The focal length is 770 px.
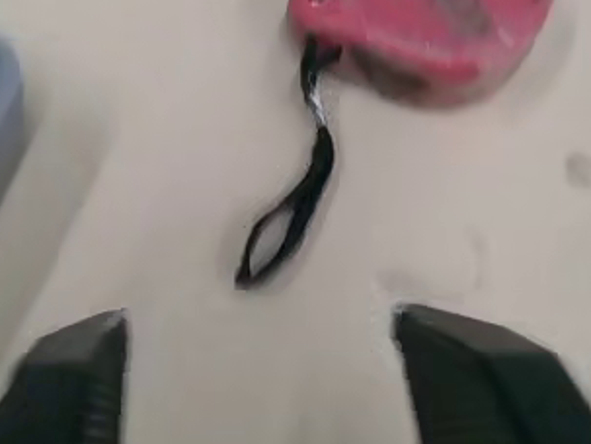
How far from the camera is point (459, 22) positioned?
19.7cm

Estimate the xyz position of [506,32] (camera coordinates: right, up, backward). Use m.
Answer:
(0.051, 0.046, -0.199)

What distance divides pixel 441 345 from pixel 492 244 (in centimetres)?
9.9

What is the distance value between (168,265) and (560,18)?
0.422 ft

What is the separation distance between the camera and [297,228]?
17.7 centimetres

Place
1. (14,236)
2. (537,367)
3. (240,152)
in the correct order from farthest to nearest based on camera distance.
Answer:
1. (240,152)
2. (14,236)
3. (537,367)

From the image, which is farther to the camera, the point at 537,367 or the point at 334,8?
the point at 334,8

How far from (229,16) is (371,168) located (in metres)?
0.058

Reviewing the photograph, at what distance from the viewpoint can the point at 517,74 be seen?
211 mm

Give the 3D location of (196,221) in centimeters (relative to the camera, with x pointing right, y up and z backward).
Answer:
(-2.3, 0.0, -17.6)

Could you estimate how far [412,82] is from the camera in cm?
20.0

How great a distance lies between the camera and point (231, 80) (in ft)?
0.651

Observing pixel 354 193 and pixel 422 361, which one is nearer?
pixel 422 361

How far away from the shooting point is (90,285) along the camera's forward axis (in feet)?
0.539

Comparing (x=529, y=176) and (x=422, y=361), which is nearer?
(x=422, y=361)

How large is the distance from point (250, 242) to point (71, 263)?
0.040 metres

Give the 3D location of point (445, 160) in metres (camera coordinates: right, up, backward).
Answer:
(0.036, 0.015, -0.195)

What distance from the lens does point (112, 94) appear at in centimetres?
19.0

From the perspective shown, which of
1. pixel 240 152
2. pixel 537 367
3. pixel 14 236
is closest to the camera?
pixel 537 367

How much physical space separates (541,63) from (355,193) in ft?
0.215

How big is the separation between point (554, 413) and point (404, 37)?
13.5 cm

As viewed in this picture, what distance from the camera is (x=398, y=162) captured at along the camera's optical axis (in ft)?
0.633

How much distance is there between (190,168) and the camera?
0.600 feet
